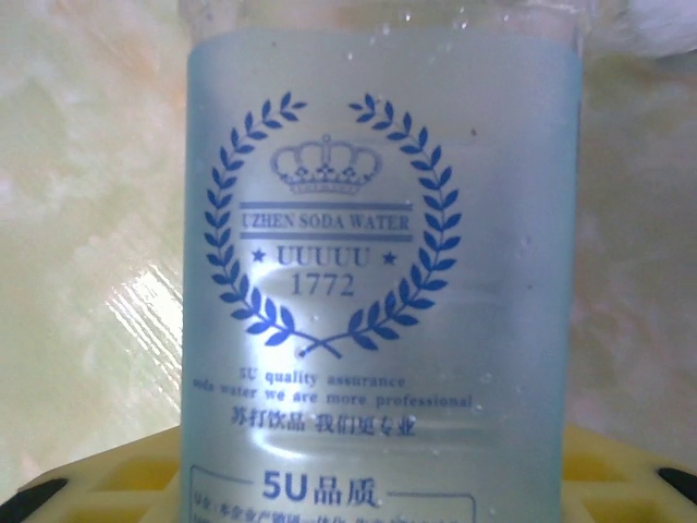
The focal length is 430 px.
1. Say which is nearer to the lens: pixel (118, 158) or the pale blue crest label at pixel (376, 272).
The pale blue crest label at pixel (376, 272)
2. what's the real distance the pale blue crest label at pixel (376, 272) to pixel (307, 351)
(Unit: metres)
About 0.014 metres
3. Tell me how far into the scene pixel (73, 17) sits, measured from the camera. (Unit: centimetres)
About 13.1 centimetres
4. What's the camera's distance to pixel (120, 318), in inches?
About 4.9 inches
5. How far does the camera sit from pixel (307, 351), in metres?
About 0.055 metres
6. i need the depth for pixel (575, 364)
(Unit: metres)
About 0.118 metres
